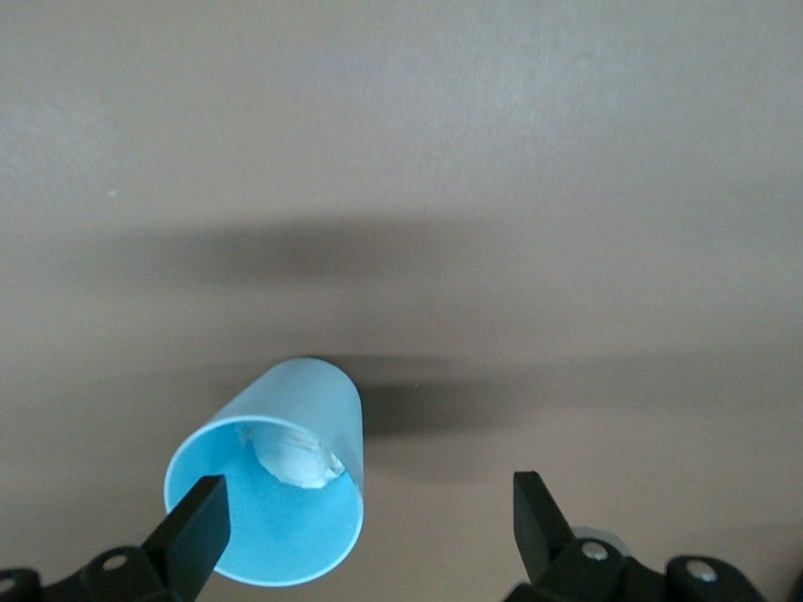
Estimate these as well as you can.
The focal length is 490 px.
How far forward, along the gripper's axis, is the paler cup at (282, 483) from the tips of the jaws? 7.5cm
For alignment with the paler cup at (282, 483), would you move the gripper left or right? left
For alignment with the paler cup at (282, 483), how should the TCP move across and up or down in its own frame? 5.0cm left, 4.0cm down
